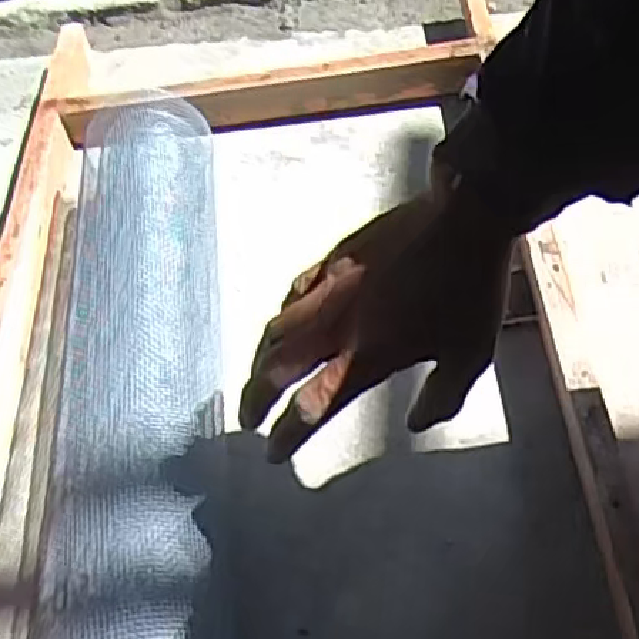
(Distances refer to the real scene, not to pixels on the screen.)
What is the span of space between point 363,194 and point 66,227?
278 millimetres

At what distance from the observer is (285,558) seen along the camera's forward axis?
599mm

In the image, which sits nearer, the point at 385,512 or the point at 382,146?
the point at 385,512

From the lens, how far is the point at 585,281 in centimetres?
68.7

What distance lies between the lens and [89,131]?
836 millimetres

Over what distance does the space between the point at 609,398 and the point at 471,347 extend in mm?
242

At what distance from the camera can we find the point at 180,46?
940 millimetres

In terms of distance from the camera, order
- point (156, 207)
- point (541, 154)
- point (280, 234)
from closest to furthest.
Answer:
point (541, 154) < point (156, 207) < point (280, 234)

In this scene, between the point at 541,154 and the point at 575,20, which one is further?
the point at 541,154

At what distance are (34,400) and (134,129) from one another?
255mm

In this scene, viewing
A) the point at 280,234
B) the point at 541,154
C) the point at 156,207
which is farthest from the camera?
the point at 280,234

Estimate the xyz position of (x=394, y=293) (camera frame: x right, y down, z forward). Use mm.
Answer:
(38, -14, 426)

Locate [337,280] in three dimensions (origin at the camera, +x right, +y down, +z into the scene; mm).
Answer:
(10, -21, 437)

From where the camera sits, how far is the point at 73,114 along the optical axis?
828 millimetres

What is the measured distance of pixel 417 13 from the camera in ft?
3.21

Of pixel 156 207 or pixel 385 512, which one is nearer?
pixel 385 512

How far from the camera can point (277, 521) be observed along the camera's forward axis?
61.3cm

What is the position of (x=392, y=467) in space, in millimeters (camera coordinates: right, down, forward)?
(55, 108, 634)

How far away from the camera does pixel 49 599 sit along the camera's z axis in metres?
0.50

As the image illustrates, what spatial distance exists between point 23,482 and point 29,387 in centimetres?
8.1

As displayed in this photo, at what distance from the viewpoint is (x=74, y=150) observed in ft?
2.78

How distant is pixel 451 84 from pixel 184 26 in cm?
34.8

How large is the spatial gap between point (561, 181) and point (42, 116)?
0.60m
